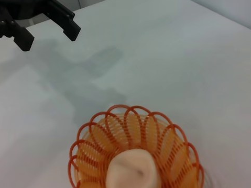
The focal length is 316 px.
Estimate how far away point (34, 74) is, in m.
0.60
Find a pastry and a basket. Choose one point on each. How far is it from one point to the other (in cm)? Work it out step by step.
Pastry: pixel (134, 174), depth: about 33.0 cm
Basket: pixel (176, 161), depth: about 35.3 cm
Gap in the image plane: about 4.9 cm
Depth gap = 35.3 - 33.0 = 2.3 cm
Straight-line distance = sqrt(gap in the image plane^2 + depth gap^2) = sqrt(4.9^2 + 2.3^2) = 5.4 cm
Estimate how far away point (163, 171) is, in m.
0.36
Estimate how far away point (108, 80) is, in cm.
54.9
